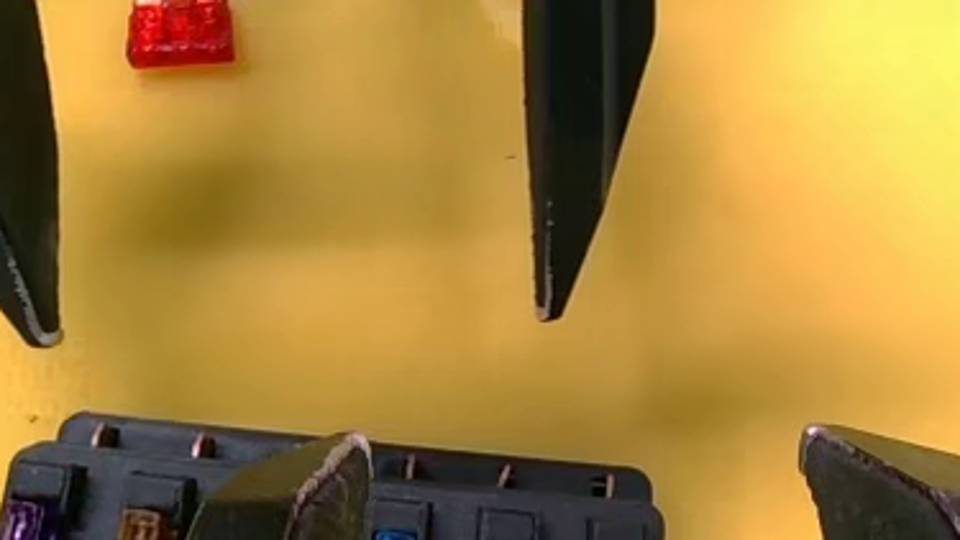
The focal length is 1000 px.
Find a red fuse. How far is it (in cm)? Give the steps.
Pixel: (177, 31)
Edges: (129, 20), (231, 20)
Size in the image = 231 − 129 = 102 px
True size ≈ 1.8 cm
Depth = focal length × true size ÷ size in the image = 1000 × 1.8 ÷ 102 = 17.6 cm
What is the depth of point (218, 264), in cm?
17.6
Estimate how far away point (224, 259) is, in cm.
17.6
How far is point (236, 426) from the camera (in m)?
0.168
